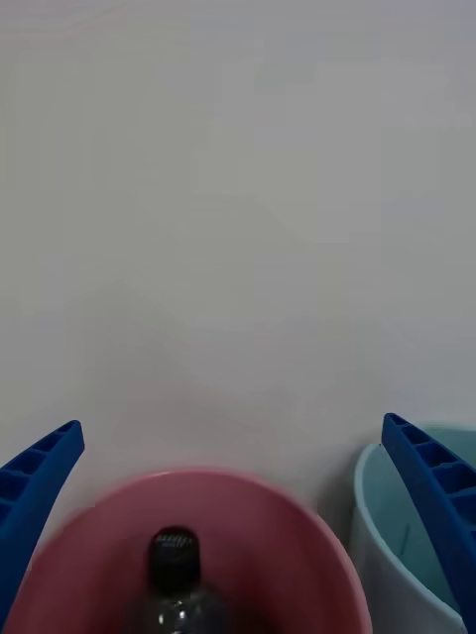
Need depth of the PET bottle seen at (x=176, y=584) from the camera. No need to be exact. Answer: About 24 cm.
Estimate how far the PET bottle seen at (x=176, y=584) lies from pixel (x=144, y=514) in the physical scene. No need to be exact. Answer: About 5 cm.
Please tell me whether pixel (x=144, y=514) or pixel (x=422, y=127) is farther from the camera. Answer: Pixel (x=144, y=514).
Work out how far pixel (x=125, y=455) is from pixel (x=383, y=317). No need to be exact. Answer: About 19 cm.
Guess how far pixel (x=331, y=126) is from the lens. No need to be exact. Answer: About 21 cm.
